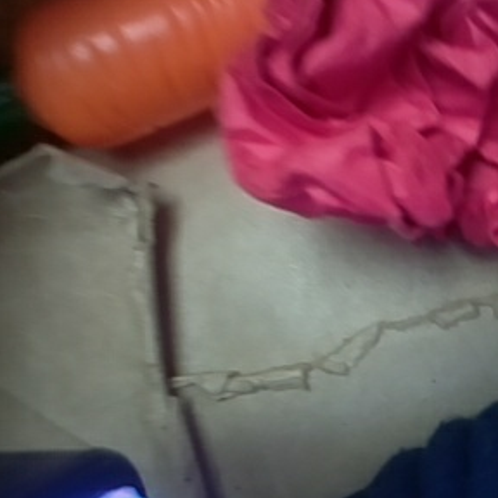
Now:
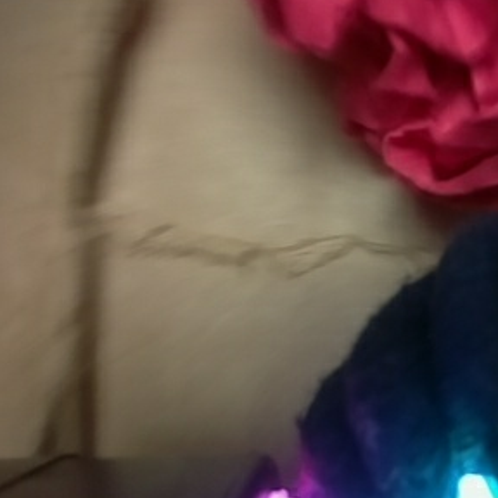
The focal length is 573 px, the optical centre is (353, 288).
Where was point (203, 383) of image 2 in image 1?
[309, 482]
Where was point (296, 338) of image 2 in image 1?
[367, 419]
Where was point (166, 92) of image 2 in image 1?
[201, 271]
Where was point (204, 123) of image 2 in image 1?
[236, 282]
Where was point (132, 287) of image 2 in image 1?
[229, 427]
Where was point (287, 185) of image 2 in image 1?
[315, 303]
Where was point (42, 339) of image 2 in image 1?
[179, 490]
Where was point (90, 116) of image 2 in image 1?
[155, 311]
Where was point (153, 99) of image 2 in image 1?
[193, 280]
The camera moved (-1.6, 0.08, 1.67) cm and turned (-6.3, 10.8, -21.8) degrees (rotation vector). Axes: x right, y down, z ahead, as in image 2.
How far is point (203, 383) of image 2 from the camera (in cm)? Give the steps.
In image 1: (309, 482)
Lens distortion: small
Without the rotation = (309, 482) rotated by (6.3, -10.8, 21.8) degrees = (144, 371)
Disparity in x = 144 - 203 = -59 px
Pixels from centre = 144 - 353 = -209 px
Depth = (focal length · move right - pixels from centre · move ahead) / disparity = (573 · (-1.6) - (-209) · 1.67) / (-59) = (-916.8 - (-349.03)) / (-59) = -567.77 / (-59) = 9.6 cm
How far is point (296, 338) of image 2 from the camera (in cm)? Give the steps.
In image 1: (367, 419)
Lens distortion: small
Without the rotation = (367, 419) rotated by (6.3, -10.8, 21.8) degrees = (223, 333)
Disparity in x = 223 - 296 = -73 px
Pixels from centre = 223 - 353 = -130 px
Depth = (focal length · move right - pixels from centre · move ahead) / disparity = (573 · (-1.6) - (-130) · 1.67) / (-73) = (-916.8 - (-217.1)) / (-73) = -699.7 / (-73) = 9.6 cm
